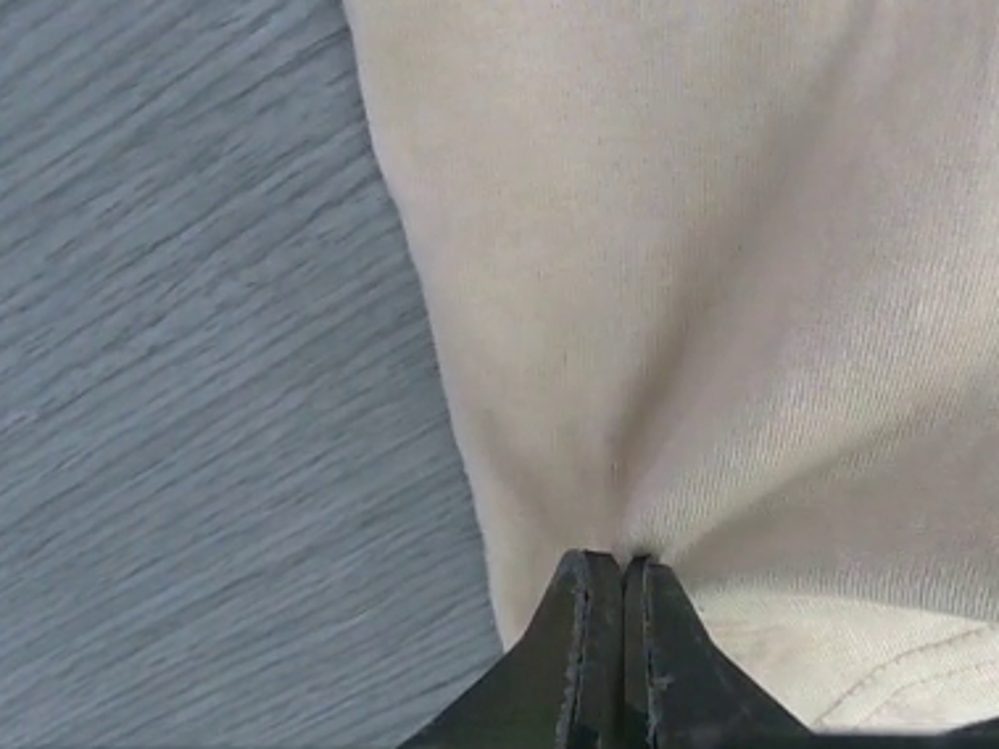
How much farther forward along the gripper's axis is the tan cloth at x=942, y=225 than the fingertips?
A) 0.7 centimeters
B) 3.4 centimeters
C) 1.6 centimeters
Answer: B
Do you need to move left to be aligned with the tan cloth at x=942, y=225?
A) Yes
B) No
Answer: B
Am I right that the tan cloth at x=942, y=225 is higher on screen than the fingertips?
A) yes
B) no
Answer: A
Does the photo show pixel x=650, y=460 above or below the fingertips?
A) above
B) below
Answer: A
